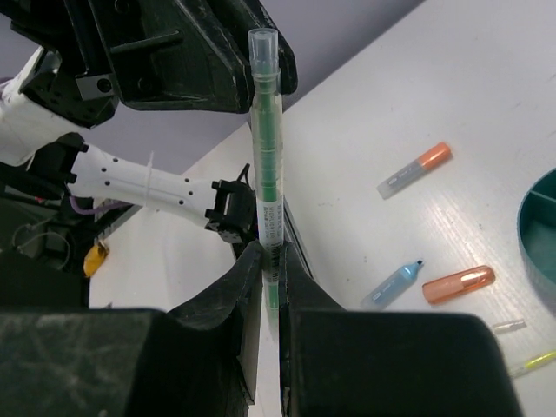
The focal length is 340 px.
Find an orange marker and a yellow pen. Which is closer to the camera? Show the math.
Orange marker: pixel (440, 152), depth ≈ 49.6 cm
Yellow pen: pixel (539, 360), depth ≈ 35.7 cm
Depths: 35.7 < 49.6
Closer to the camera: yellow pen
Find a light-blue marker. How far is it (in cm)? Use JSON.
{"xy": [404, 277], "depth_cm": 46.1}
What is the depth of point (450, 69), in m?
0.557
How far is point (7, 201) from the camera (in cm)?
221.7
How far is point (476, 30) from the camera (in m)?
0.557
